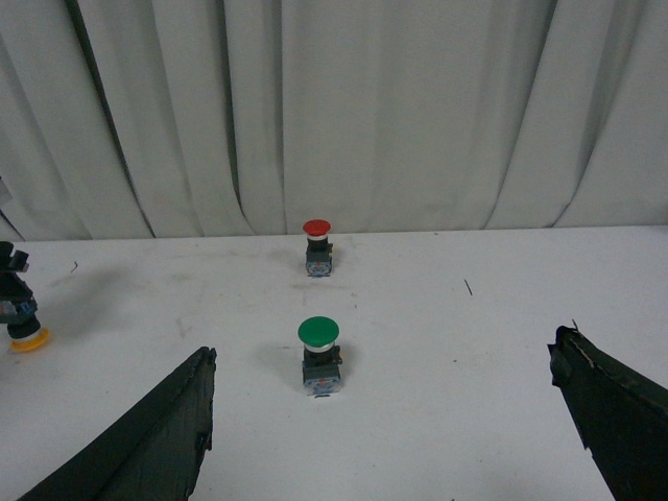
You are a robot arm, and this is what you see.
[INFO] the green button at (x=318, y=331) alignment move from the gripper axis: left by 23 millimeters, down by 179 millimeters
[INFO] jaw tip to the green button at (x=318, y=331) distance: 283 millimeters
